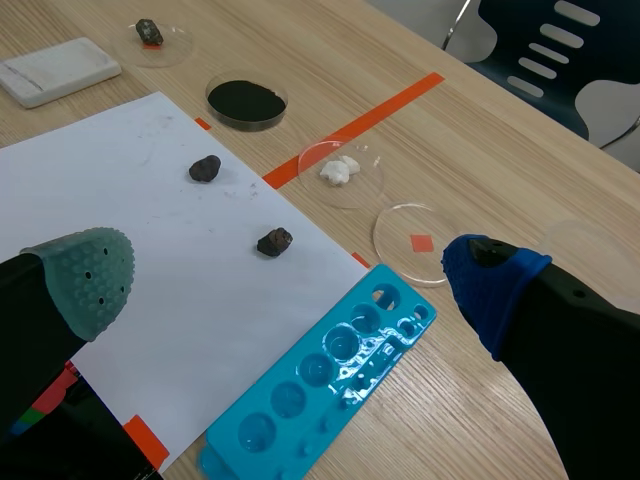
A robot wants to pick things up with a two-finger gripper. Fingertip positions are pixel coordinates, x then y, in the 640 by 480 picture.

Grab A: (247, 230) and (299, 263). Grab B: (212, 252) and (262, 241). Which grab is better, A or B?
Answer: A

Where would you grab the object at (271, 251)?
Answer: [[267, 229], [282, 266]]

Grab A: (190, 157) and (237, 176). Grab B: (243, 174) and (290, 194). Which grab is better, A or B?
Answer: A

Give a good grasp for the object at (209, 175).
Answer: [[174, 178], [235, 167]]

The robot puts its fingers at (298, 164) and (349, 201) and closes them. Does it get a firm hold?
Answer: No

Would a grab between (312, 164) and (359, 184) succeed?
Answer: Yes

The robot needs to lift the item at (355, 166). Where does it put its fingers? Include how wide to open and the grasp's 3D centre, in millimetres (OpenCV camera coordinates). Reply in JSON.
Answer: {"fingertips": [[319, 160], [359, 184]], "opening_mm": 48, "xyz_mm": [13, -67, 402]}

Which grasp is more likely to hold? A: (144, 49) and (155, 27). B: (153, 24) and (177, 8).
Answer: A

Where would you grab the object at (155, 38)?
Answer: [[133, 42], [165, 32]]

